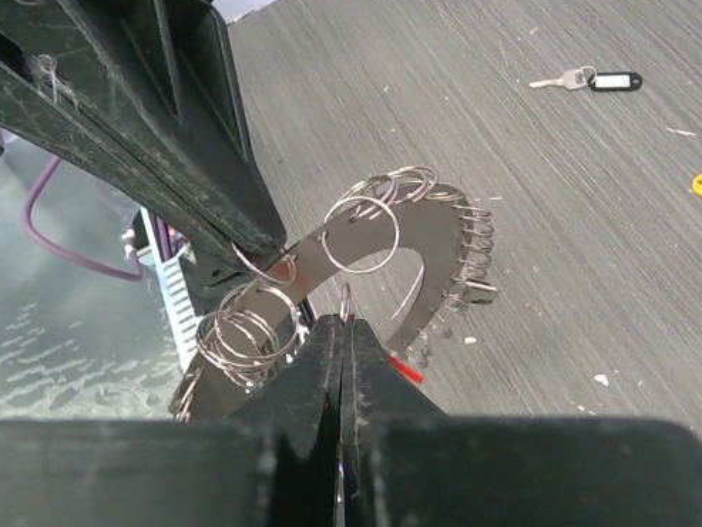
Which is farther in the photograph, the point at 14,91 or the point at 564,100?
the point at 564,100

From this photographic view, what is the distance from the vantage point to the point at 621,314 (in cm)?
45.1

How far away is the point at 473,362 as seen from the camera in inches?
18.41

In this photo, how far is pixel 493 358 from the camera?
46.5cm

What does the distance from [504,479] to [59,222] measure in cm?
71.8

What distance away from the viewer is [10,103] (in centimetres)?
12.4

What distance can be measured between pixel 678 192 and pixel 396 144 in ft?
0.859

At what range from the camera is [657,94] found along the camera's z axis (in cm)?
52.0

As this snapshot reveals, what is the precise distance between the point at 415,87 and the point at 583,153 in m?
0.189

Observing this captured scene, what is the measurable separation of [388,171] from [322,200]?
0.072 m

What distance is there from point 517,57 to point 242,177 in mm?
511

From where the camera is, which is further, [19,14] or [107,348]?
[107,348]

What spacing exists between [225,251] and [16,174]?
698mm

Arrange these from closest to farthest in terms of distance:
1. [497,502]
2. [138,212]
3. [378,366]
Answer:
1. [497,502]
2. [378,366]
3. [138,212]

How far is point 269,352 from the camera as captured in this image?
163 mm

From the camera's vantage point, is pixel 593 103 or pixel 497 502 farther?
pixel 593 103

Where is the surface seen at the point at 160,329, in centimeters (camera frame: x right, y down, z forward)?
(-19.1, 6.6, 56.0)

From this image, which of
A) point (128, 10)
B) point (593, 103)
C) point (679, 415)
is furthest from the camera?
point (593, 103)

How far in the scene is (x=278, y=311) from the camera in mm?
156

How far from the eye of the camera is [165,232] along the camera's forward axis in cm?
60.9

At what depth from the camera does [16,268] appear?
64.4 cm

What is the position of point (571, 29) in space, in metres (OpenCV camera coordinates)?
(0.229, -0.243, 0.575)

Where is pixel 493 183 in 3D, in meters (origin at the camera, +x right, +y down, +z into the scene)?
(0.135, -0.076, 0.528)
